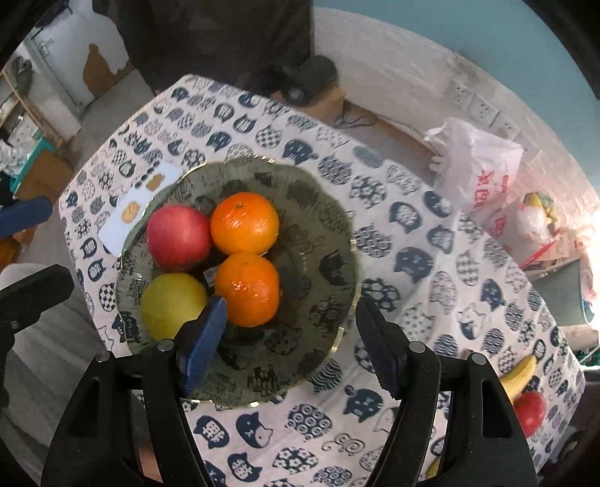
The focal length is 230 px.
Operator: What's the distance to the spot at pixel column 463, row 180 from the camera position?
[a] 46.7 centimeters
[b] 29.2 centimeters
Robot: [a] 46.7 centimeters
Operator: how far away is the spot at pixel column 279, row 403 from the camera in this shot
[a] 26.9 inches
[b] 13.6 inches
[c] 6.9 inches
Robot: [c] 6.9 inches
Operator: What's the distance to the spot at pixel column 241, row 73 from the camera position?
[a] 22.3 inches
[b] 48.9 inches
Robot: [a] 22.3 inches
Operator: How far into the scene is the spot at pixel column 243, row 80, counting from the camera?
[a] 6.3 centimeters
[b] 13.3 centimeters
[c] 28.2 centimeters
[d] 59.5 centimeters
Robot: [d] 59.5 centimeters
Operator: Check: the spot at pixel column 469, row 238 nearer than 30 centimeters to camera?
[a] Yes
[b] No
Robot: [a] Yes
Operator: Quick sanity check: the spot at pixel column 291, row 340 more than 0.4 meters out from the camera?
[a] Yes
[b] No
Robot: [b] No
